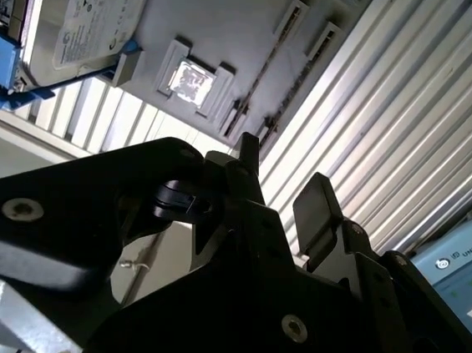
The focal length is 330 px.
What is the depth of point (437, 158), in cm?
37.1
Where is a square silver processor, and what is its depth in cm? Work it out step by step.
Position in the image: (190, 83)
Opposite edges: (173, 72), (208, 92)
Span in pixels = sqrt((208 - 173)^2 + (92 - 72)^2) = 40 px
Physical span ≈ 3.7 cm
Distance from the camera = focal length * physical span / span in pixels = 330 * 3.7 / 40 = 30.5 cm
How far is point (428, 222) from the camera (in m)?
0.41
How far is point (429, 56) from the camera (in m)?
0.32
